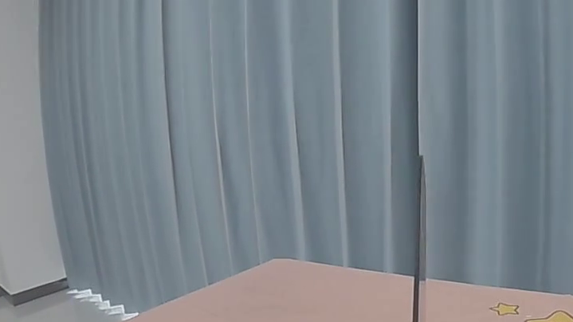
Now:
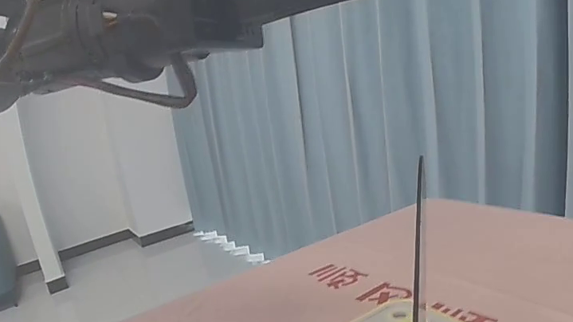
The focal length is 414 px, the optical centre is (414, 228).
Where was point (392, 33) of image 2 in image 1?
[260, 92]
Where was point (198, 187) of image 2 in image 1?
[72, 243]
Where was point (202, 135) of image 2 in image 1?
[77, 189]
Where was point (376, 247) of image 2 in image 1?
[210, 310]
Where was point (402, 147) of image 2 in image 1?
[269, 203]
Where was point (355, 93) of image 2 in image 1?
[224, 150]
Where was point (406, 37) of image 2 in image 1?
[273, 96]
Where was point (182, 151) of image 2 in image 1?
[56, 205]
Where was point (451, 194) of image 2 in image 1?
[316, 249]
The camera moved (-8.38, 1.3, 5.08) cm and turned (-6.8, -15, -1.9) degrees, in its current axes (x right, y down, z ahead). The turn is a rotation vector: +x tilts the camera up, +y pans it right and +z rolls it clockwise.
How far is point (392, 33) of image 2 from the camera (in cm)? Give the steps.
Match in image 1: (260, 92)
Lens distortion: too large to triangulate
Depth by eye ~ 133.7 cm
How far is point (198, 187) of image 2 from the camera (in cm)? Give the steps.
Match in image 1: (72, 243)
Lens distortion: too large to triangulate
Depth by eye ~ 284.8 cm
